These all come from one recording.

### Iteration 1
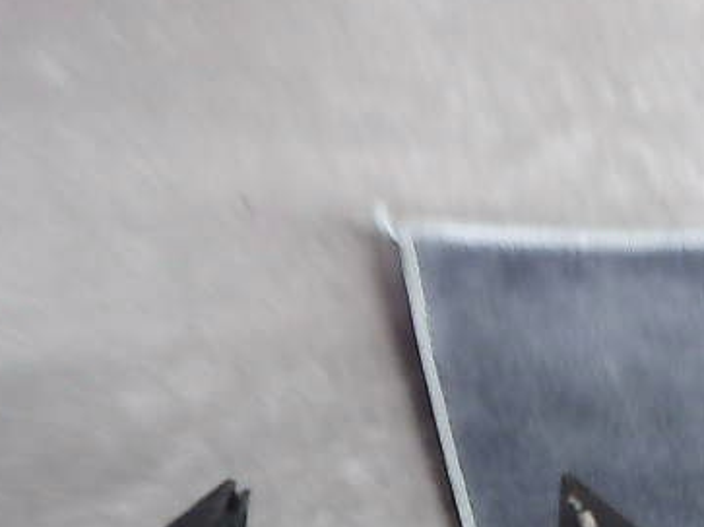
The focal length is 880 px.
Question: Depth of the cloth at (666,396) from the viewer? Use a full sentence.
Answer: From where the picture was taken, the cloth at (666,396) is about 38.4 cm away.

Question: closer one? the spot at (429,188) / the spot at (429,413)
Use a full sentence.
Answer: The nearer to the camera, of the spot at (429,188) and the spot at (429,413), is the spot at (429,413).

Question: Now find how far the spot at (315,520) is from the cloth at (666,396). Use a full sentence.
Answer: Between the cloth at (666,396) and the spot at (315,520), the distance is 17.9 cm.

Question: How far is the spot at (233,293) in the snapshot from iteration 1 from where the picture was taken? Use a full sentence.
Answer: The camera depth at the spot at (233,293) in the snapshot from iteration 1 is 32.5 cm.

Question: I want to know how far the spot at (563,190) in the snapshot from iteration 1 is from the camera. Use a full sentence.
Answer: Seen from the camera, the spot at (563,190) in the snapshot from iteration 1 lies at a depth of 42.6 cm.


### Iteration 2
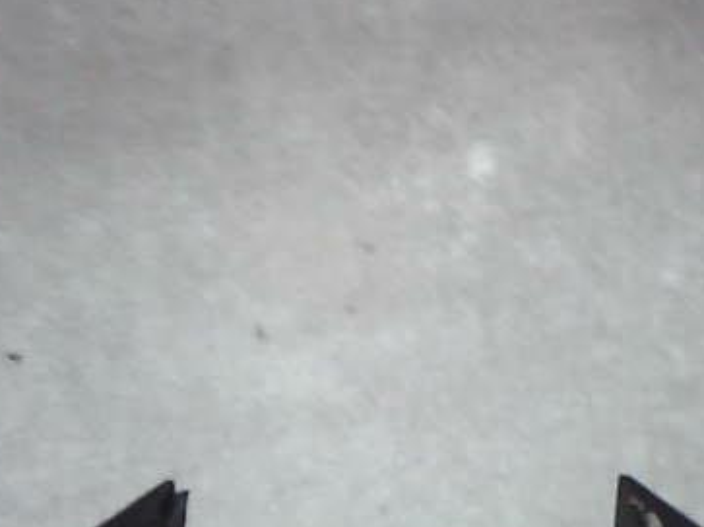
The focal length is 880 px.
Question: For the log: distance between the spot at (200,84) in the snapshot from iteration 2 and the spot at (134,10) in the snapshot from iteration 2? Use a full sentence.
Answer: Between the spot at (200,84) in the snapshot from iteration 2 and the spot at (134,10) in the snapshot from iteration 2, the distance is 2.8 cm.

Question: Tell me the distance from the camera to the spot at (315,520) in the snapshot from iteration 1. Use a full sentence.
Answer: The distance between the lens and the spot at (315,520) in the snapshot from iteration 1 is 29.3 cm.

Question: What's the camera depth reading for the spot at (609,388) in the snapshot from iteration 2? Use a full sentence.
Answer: The camera is separated from the spot at (609,388) in the snapshot from iteration 2 by 27.7 cm.

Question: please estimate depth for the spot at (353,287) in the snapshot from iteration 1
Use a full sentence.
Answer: From where the picture was taken, the spot at (353,287) in the snapshot from iteration 1 is about 34.8 cm away.

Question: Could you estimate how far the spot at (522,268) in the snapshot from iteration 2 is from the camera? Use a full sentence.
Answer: Looking through the camera, the spot at (522,268) in the snapshot from iteration 2 is about 27.4 cm away.

